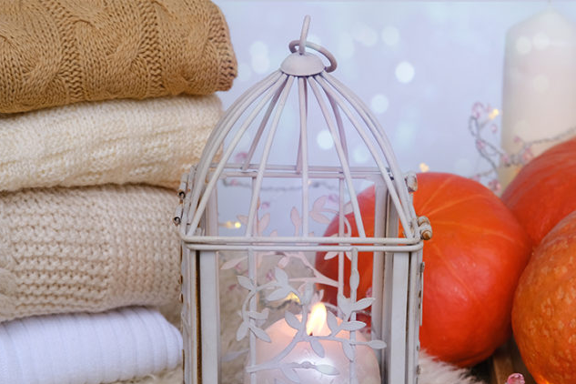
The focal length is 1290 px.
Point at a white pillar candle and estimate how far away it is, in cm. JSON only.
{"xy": [542, 83], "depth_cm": 108.5}
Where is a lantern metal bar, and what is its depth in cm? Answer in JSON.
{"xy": [299, 244], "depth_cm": 66.9}
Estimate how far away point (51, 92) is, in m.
0.75
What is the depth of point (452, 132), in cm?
121.7
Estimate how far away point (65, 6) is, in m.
0.76
